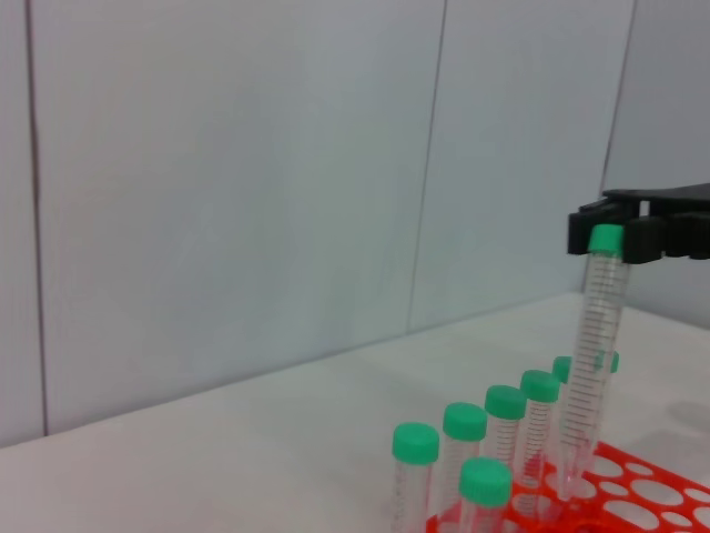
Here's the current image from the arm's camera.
Please tell me the depth of the rack at (655, 489) as seen from the camera. Approx. 0.435 m.
Along the viewing direction, how far away is the point at (166, 514)? Approx. 0.425 m.
how far between the point at (162, 308) and the rack at (655, 489) Approx. 0.378 m.
Give me the depth of the tube at (594, 345). Approx. 0.375 m.
What's the distance to the wall at (279, 167) from the camera position? Approx. 0.581 m.
Tell me how far into the scene the point at (127, 409) sits, measured from the camera. Approx. 0.549 m.
What is the distance between the wall at (279, 167) and the tube at (594, 345), measured point to point? Approx. 0.312 m.
What depth would a depth sensor at the camera report for the point at (310, 121)? Approx. 0.588 m.
